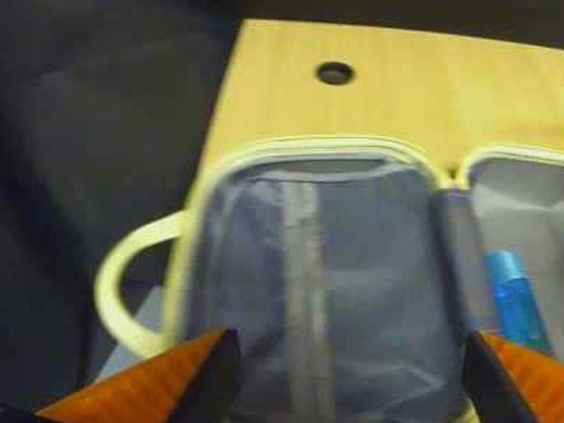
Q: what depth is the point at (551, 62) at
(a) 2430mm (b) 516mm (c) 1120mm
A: b
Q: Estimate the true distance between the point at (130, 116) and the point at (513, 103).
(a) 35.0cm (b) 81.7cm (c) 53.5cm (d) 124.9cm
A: c
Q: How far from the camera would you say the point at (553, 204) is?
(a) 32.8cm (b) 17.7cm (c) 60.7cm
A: a
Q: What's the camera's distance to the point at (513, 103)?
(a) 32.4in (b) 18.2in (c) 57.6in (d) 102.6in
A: b
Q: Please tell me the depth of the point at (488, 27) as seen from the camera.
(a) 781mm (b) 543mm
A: b
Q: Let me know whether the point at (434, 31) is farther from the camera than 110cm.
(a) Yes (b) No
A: b
